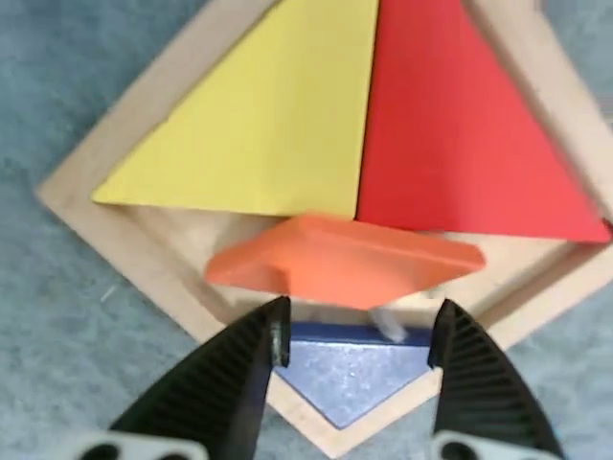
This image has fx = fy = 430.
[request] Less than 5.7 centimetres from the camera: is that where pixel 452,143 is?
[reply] No.
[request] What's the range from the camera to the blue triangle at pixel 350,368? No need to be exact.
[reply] ~13 centimetres.
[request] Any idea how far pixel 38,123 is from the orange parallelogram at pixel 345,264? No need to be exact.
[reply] ~9 centimetres.
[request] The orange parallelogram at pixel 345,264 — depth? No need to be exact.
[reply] ~11 centimetres.
